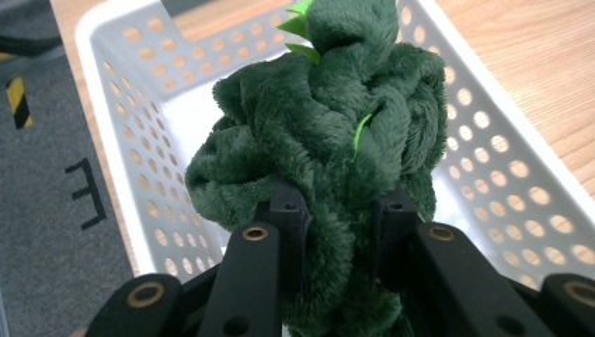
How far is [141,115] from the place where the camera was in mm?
177

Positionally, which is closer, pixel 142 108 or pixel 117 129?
pixel 117 129

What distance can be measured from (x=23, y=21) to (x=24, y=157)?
49.3cm

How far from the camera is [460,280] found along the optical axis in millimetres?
56

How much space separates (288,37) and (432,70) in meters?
0.145

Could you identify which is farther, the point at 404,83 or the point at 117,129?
the point at 117,129

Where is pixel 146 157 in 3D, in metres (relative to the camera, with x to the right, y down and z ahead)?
(-0.079, -0.006, 0.158)

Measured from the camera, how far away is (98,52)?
15.8 cm

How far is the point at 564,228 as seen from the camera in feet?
0.424

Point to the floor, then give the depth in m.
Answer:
(56, 211), 0.828 m

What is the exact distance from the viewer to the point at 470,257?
0.063m

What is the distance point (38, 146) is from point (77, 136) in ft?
0.382

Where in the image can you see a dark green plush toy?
(330, 134)

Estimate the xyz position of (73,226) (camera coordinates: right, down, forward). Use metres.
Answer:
(-0.605, 0.156, 0.814)

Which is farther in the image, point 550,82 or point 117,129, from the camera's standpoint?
point 550,82

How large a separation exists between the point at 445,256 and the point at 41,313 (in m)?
1.028

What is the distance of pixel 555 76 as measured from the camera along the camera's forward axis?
22.0 centimetres

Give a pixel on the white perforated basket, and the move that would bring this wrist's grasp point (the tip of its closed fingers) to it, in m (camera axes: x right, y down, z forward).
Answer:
[493, 141], offset (0.084, -0.021, 0.031)

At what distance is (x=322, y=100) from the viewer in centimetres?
7.6

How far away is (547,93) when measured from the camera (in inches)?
8.51
